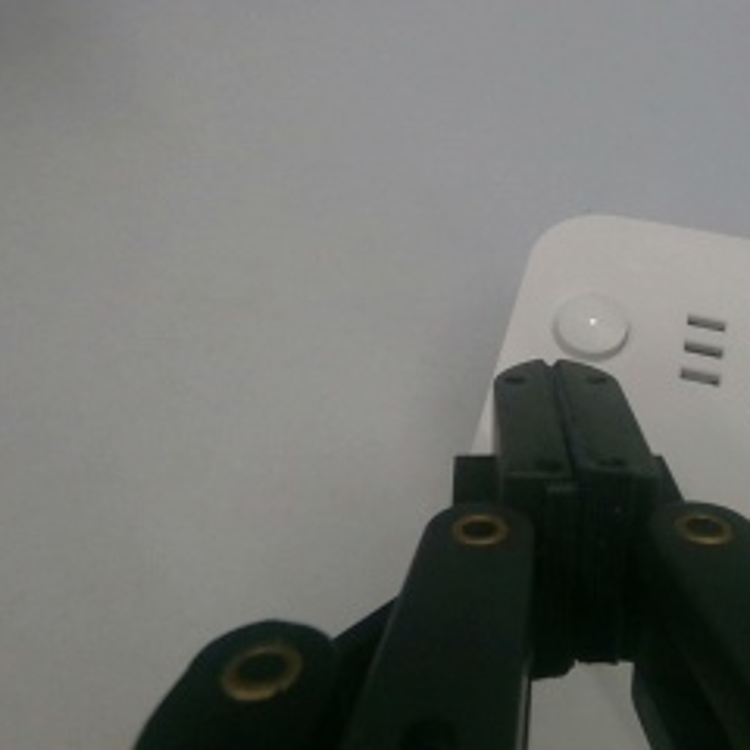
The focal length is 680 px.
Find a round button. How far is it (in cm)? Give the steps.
Location: (592, 326)
Edge pixels: (557, 310), (624, 344)
Span in pixels = √((624 − 557)² + (344 − 310)²) = 75 px
Real span ≈ 1.5 cm
Depth = focal length × real span ÷ span in pixels = 680 × 1.5 ÷ 75 = 13.6 cm
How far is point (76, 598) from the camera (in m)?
0.143
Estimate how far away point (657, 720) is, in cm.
6.8
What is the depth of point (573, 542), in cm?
7.3
